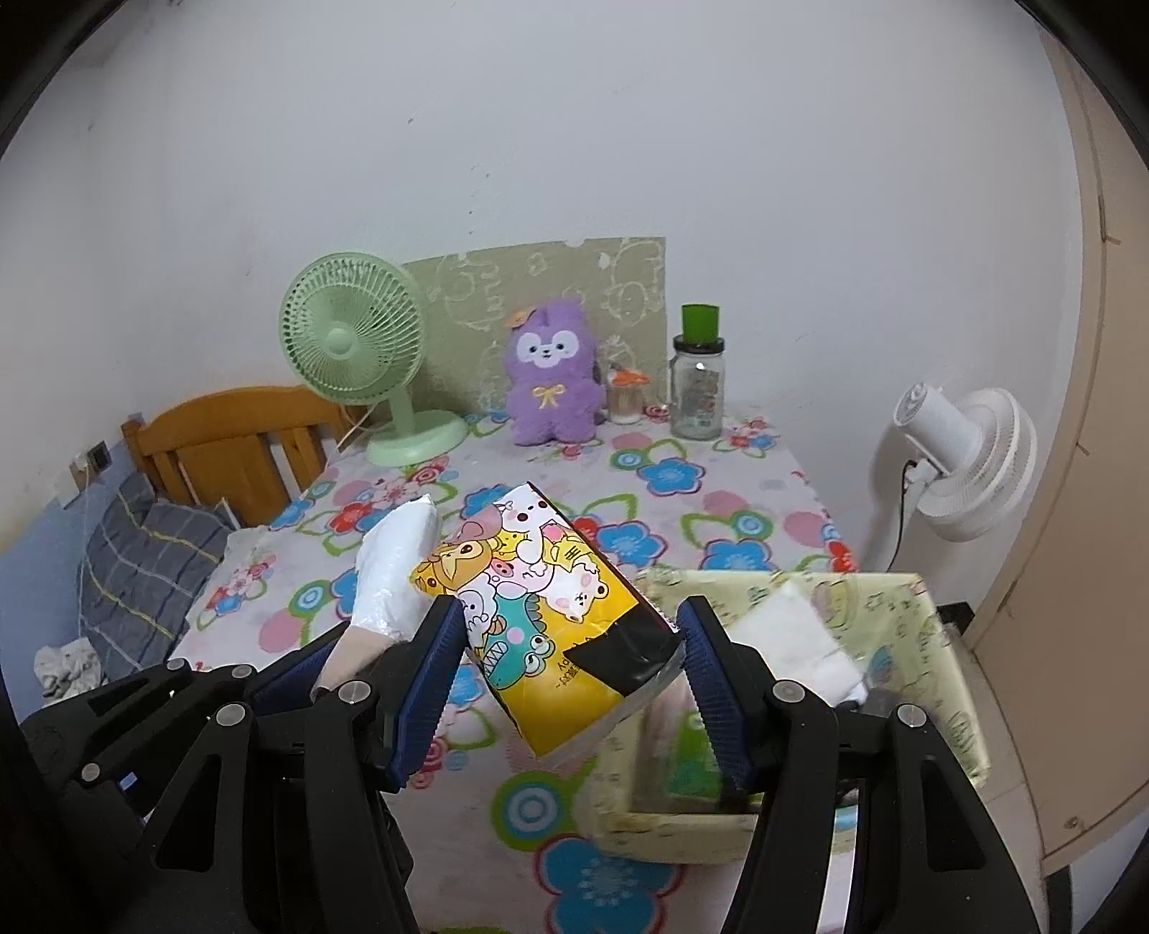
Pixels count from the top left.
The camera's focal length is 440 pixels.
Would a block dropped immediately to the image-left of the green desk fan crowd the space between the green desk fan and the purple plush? no
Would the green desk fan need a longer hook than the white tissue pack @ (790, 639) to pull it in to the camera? yes
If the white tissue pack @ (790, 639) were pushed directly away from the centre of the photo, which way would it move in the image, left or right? right
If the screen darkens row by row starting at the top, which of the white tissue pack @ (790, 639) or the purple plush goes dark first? the purple plush
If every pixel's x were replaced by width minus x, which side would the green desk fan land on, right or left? right
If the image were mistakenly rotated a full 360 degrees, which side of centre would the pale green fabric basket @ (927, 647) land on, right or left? right
